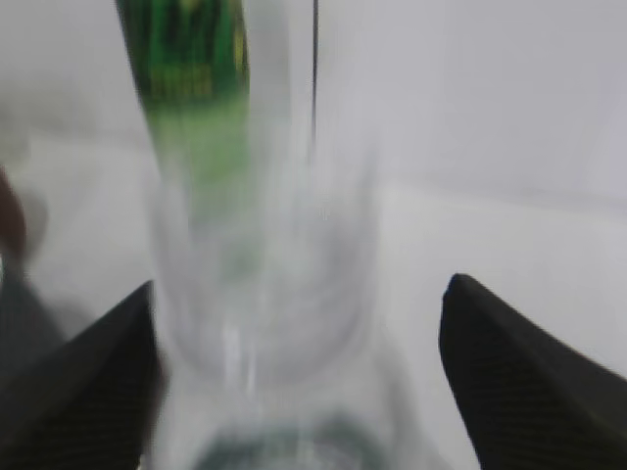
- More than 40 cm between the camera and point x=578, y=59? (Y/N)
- N
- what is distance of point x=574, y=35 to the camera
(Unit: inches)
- 11.1 in
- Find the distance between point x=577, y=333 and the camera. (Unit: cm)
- 25.8 cm
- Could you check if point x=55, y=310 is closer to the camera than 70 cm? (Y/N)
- Y
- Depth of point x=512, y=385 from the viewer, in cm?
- 8.5 cm
